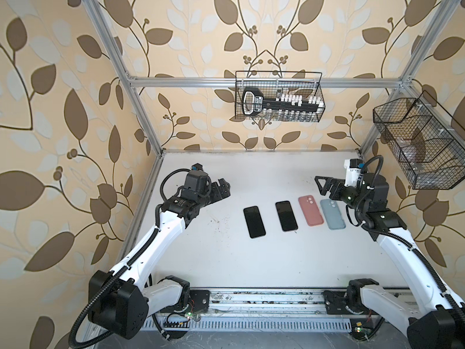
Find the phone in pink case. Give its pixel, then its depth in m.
(288, 222), 0.947 m
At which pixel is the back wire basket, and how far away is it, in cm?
(275, 95), 82.2 cm
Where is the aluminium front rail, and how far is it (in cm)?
(231, 309), 74.1 cm
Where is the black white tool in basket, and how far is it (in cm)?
(253, 102), 85.2 cm
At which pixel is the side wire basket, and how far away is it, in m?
(433, 152), 0.740 m
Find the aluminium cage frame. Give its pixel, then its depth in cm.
(132, 83), 93.8 cm
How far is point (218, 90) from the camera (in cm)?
98.8
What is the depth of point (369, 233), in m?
0.570
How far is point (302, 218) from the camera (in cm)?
96.1
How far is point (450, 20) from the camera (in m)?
0.738
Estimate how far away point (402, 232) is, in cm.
51.4
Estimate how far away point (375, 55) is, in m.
0.859
